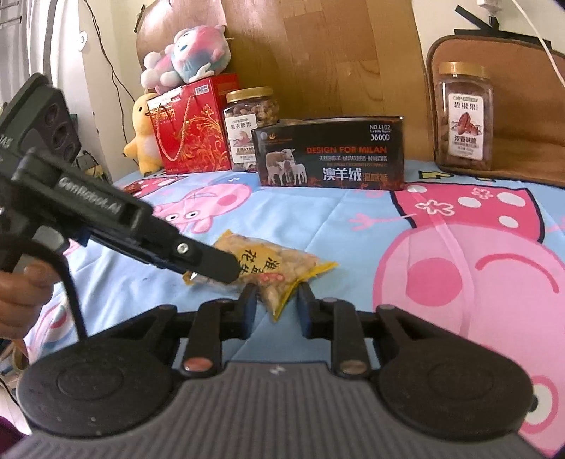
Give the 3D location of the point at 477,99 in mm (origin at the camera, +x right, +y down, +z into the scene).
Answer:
(289, -180, 257)

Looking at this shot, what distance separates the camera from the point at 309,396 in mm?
45

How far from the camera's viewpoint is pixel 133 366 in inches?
1.91

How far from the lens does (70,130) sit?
137mm

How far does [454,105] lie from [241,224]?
0.345 metres

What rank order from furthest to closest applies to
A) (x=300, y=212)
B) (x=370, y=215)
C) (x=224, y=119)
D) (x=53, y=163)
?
(x=224, y=119) > (x=300, y=212) > (x=370, y=215) > (x=53, y=163)

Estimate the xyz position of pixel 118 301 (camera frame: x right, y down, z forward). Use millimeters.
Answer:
(-135, 65, 192)

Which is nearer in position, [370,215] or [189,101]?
[370,215]

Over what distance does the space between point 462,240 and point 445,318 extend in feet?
0.290

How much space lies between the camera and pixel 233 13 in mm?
453

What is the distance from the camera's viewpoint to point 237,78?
19.46 inches

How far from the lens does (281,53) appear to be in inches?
18.41

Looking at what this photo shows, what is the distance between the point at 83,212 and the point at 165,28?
2.406 feet

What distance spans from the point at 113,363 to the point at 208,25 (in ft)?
2.278

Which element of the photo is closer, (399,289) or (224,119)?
(399,289)

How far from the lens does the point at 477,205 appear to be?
21.8 cm

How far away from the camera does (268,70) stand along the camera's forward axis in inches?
19.77

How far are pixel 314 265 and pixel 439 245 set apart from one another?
10.6 cm

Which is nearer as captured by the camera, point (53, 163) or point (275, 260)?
point (53, 163)

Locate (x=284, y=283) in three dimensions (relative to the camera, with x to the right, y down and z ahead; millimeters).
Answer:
(6, 33, 150)

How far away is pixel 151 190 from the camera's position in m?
0.485

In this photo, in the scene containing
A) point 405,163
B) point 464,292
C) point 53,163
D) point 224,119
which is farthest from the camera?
point 224,119

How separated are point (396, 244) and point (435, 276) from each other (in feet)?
0.155
